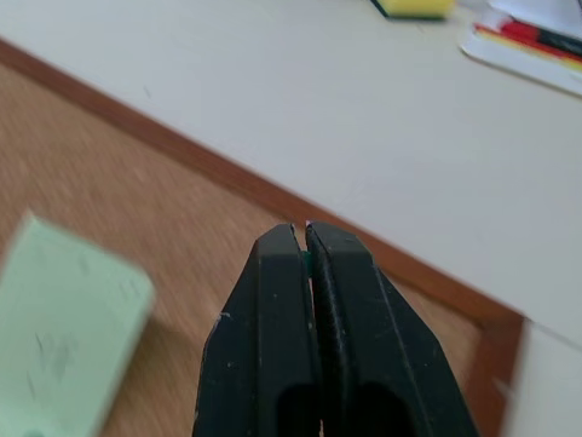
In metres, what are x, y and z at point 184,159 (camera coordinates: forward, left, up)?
(0.244, 0.056, 0.031)

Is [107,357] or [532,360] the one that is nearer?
[107,357]

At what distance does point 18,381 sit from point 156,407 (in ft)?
0.154

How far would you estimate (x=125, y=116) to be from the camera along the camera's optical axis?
25.8cm

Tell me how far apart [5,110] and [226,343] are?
0.242m

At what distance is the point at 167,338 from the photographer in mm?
177

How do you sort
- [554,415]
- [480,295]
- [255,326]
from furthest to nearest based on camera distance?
[480,295], [554,415], [255,326]

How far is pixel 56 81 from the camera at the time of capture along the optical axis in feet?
0.878

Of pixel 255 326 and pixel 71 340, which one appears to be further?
pixel 71 340

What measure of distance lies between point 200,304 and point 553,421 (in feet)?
0.480

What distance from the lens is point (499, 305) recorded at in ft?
0.716

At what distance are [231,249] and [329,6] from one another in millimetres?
330

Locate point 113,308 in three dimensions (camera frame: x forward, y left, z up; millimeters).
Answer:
(157, 60, -30)

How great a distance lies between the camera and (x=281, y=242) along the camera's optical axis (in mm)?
86

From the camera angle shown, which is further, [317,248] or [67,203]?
[67,203]

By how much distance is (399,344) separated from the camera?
0.217 ft

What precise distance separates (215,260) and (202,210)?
3.1 centimetres

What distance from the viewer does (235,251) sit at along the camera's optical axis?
212 millimetres

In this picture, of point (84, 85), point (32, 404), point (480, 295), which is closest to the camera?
point (32, 404)

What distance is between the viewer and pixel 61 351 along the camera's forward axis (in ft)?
0.510

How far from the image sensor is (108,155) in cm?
23.6

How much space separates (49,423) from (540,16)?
0.539m

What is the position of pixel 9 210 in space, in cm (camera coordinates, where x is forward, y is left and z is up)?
(20.0, 12.5, 0.4)
